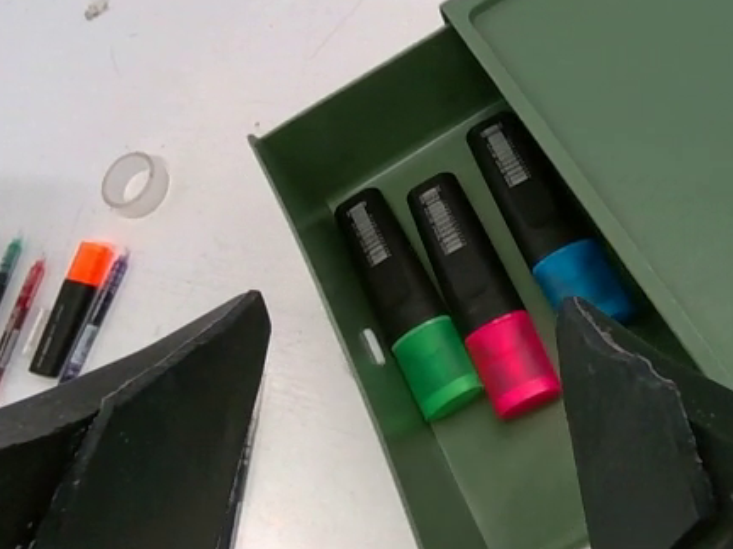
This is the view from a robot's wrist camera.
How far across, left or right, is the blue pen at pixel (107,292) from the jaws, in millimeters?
left 249 millimeters

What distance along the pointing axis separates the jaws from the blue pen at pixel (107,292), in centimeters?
20.5 centimeters

